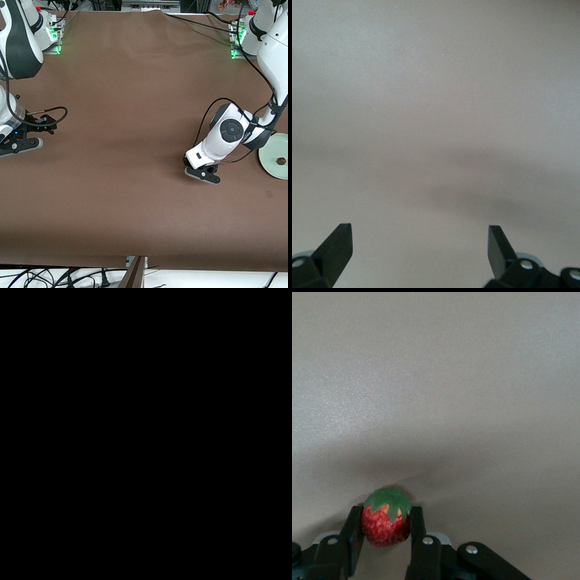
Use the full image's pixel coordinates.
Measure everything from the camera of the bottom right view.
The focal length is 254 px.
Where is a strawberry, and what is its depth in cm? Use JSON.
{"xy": [385, 518], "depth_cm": 13.7}
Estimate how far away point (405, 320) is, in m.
0.170
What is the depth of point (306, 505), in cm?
15.8
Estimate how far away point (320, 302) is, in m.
0.165
